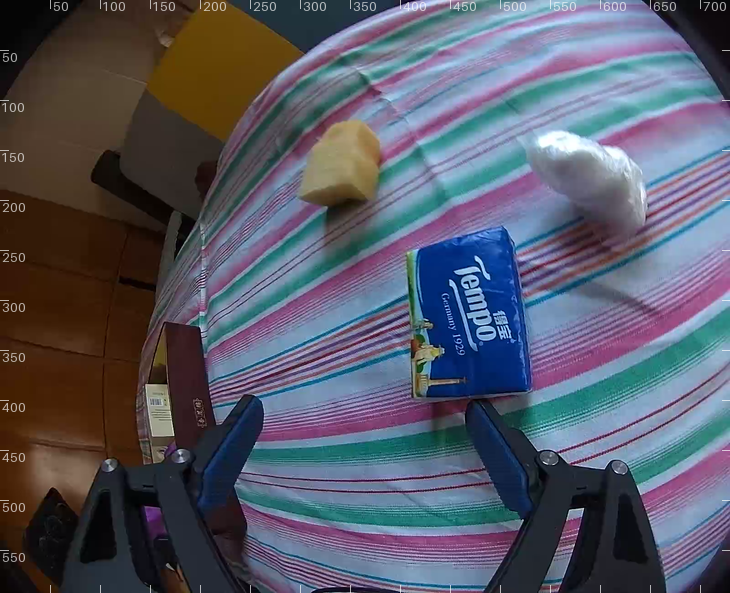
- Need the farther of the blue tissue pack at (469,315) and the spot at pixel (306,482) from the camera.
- the spot at pixel (306,482)
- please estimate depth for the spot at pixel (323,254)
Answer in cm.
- 21.6 centimeters
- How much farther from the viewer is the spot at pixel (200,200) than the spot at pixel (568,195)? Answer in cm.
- 78.9 centimeters
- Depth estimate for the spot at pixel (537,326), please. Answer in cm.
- 11.6 centimeters
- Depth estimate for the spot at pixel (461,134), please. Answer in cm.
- 15.6 centimeters
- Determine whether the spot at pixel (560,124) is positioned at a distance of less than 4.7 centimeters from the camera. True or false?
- false
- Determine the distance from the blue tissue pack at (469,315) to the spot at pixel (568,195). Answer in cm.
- 7.7 centimeters
